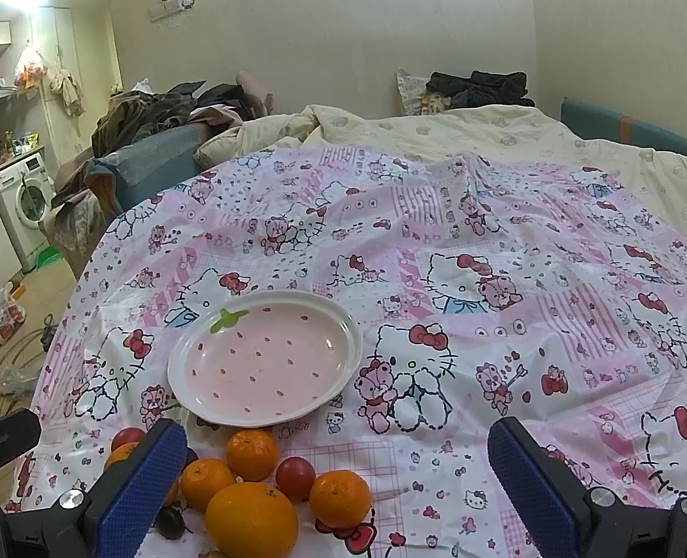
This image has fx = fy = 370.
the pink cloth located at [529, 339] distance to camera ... 13 inches
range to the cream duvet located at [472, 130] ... 46 inches
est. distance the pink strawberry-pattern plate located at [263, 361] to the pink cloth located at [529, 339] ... 11 inches
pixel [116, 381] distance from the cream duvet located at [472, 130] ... 50 inches
